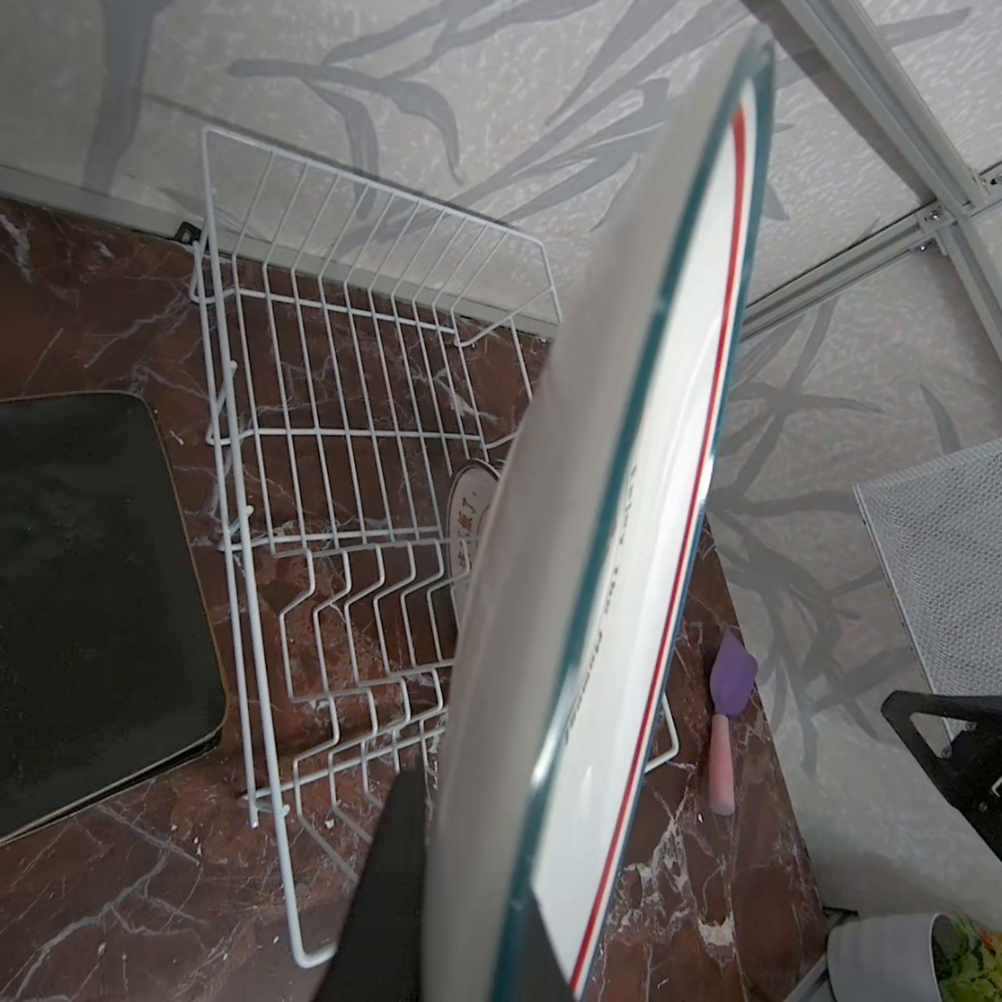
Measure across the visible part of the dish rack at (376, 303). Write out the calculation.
Actual span ≈ 51.6 cm
Edges: (350, 882), (382, 183)
Span in the image = sqrt((382 - 350)^2 + (882 - 183)^2) = 700 px
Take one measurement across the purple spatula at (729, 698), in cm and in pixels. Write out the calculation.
Actual span ≈ 20.1 cm
Edges: (712, 809), (739, 638)
Span in the image = sqrt((739 - 712)^2 + (809 - 638)^2) = 173 px
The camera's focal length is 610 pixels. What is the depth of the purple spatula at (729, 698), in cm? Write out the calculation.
Distance = focal length * actual span / span in the image = 610 * 20.1 / 173 = 70.9 cm
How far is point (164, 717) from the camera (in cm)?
33.5
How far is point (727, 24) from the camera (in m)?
0.457
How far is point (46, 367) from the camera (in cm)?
39.5
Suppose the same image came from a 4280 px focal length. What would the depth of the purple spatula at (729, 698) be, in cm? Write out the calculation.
Distance = focal length * actual span / span in the image = 4280 * 20.1 / 173 = 497.3 cm
